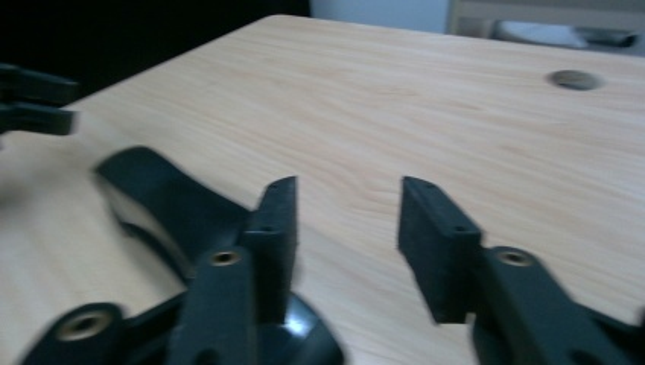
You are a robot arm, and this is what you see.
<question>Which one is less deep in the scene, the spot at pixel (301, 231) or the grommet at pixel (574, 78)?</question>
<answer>The nearer one is the spot at pixel (301, 231).</answer>
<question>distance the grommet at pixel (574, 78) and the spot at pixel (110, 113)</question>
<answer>Just about 564 millimeters.</answer>
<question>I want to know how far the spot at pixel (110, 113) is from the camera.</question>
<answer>Roughly 431 millimeters from the viewpoint.</answer>
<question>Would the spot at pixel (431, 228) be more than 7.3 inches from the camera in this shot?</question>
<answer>Nope</answer>
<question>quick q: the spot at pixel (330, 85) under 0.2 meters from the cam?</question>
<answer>Nope</answer>
